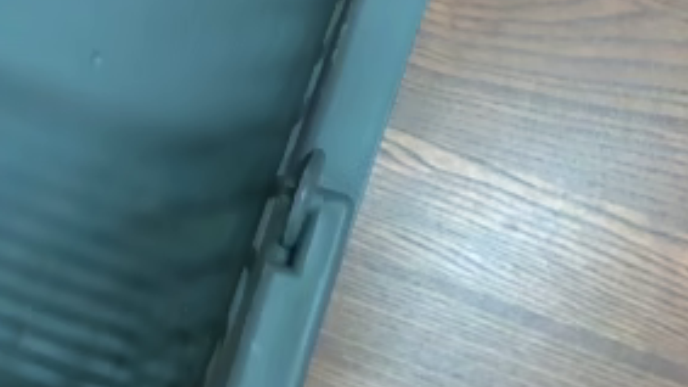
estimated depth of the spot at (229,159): 0.424 m
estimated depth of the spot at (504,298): 0.448 m
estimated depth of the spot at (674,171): 0.456 m
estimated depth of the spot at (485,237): 0.449 m
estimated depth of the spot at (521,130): 0.454 m
